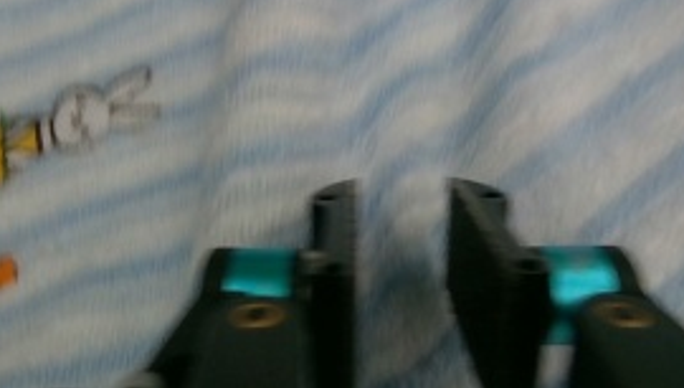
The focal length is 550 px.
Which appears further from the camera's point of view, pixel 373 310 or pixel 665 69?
pixel 665 69

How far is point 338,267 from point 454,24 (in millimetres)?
115

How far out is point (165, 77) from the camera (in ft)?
0.559

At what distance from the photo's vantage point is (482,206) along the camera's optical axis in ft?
0.307

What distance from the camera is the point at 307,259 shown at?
0.256 feet

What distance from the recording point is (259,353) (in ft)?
0.197

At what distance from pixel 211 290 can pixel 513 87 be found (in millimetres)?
113

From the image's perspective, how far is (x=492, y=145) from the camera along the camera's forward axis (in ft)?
0.483

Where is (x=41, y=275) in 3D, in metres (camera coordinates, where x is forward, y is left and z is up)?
(0.142, 0.078, -0.021)

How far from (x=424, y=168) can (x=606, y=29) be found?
0.253 ft

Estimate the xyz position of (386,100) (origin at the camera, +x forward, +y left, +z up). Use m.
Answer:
(0.152, -0.012, 0.026)

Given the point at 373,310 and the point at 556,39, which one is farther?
the point at 556,39

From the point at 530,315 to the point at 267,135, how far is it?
0.077 meters

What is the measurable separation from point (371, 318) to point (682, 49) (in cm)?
12.8

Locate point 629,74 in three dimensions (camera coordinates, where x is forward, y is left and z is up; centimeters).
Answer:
(16.3, -8.5, 3.5)

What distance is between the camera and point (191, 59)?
0.172m

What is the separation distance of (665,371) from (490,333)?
0.027m

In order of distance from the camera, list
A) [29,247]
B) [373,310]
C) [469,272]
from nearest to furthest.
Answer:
[469,272] → [373,310] → [29,247]

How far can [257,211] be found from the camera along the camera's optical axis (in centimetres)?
12.3

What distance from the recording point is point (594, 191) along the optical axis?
0.142 metres

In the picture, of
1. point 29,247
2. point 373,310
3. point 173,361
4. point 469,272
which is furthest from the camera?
point 29,247

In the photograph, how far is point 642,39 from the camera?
0.548ft

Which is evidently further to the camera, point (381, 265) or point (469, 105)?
point (469, 105)
